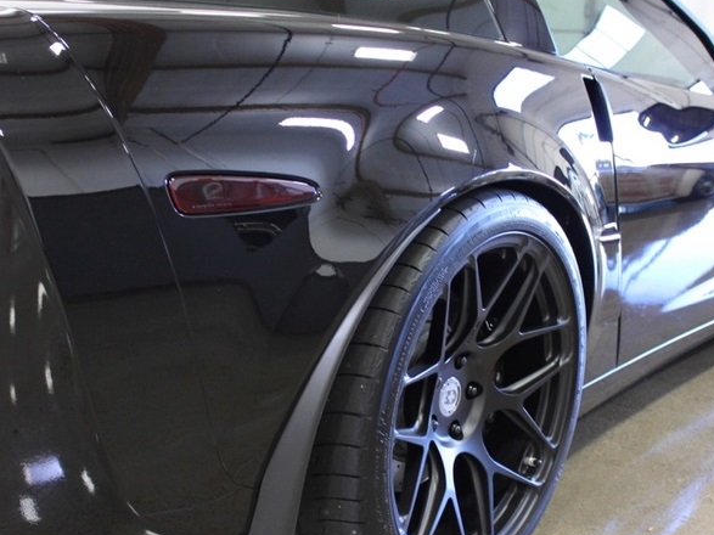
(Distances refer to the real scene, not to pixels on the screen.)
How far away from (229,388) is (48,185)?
34 centimetres

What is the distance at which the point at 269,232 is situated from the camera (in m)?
1.31

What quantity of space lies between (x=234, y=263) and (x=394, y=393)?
1.08 feet

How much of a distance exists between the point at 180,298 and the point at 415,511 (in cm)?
63

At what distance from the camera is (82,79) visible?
3.97 feet

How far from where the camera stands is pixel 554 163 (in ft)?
5.88

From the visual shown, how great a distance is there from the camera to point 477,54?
68.5 inches

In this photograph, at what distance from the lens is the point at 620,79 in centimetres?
217

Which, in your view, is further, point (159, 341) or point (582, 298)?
point (582, 298)

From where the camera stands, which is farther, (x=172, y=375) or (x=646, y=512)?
(x=646, y=512)

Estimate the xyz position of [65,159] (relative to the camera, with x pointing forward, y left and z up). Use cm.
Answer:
(118, 33, 12)

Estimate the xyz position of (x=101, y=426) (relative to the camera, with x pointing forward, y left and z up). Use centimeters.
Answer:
(123, 31, -19)

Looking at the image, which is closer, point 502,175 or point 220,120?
point 220,120

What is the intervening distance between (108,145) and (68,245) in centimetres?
13

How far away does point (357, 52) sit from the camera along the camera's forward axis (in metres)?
1.50

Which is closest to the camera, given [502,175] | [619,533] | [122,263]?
[122,263]

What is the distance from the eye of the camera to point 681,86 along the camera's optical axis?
2539 millimetres

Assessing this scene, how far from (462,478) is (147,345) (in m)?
0.76

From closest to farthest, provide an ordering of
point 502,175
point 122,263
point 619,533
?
point 122,263
point 502,175
point 619,533

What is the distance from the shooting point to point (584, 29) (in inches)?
93.2

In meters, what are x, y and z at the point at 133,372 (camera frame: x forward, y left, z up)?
(1.24, 0.27, -0.13)

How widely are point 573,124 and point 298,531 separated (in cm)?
90

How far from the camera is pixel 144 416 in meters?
1.26
